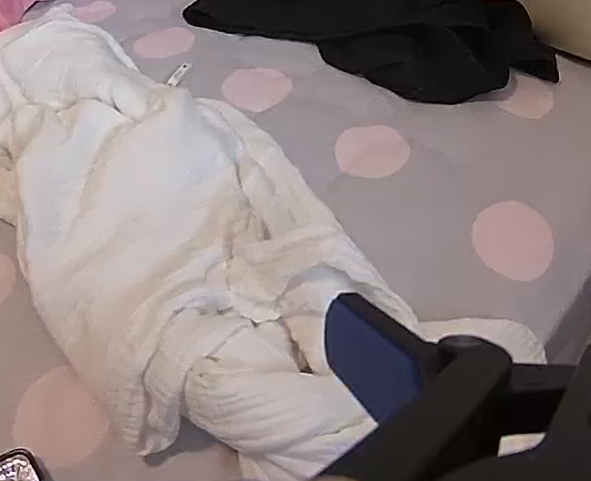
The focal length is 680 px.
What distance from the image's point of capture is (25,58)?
61.0 cm

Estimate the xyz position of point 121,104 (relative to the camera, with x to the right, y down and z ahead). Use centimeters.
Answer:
(-14.8, -11.6, 56.1)

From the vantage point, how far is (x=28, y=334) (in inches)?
18.02

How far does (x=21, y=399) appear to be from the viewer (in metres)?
0.418

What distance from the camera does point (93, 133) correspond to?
0.535 meters

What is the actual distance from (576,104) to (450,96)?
0.133 meters

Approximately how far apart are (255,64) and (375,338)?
2.031 feet

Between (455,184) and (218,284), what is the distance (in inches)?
9.22

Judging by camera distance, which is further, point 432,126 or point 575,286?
point 432,126

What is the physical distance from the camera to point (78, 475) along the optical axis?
1.256ft

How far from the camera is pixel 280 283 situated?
1.337 ft

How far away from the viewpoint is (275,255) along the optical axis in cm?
41.2

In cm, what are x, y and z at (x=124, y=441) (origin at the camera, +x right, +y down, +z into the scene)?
(-9.9, 12.5, 39.6)

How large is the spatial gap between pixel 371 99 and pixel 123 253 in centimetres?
30.7

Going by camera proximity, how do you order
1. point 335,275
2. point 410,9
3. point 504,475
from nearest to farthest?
point 504,475
point 335,275
point 410,9

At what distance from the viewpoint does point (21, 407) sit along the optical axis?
41.4cm

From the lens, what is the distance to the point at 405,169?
57.1 centimetres

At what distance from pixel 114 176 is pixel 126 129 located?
51mm

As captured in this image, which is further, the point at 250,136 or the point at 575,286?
the point at 250,136

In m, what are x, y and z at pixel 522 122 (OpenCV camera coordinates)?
(0.215, -0.101, 0.606)

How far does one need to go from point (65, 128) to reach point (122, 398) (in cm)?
26.3

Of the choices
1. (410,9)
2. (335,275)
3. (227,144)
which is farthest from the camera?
(410,9)

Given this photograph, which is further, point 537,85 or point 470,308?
point 537,85
